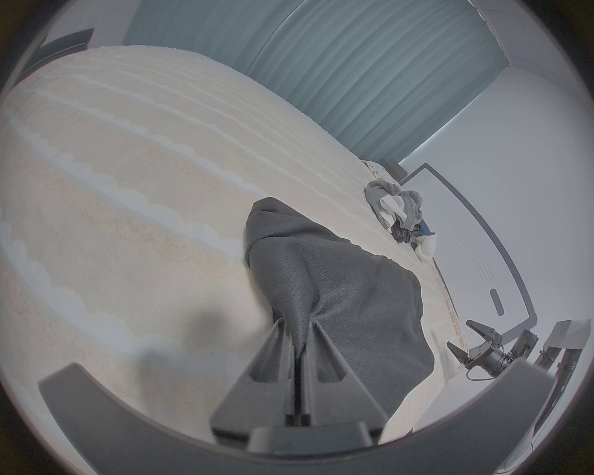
How far is pixel (427, 205) from me, looking through this camera? I need it in mm.
=> 1029
How far is pixel (204, 324) from me, looking through this camera? I need it in mm.
=> 75
How far is pixel (302, 119) from me, looking through this camera? I need it in mm.
=> 694
How far is pixel (300, 224) from me, looking through this camera? I need it in mm.
=> 129
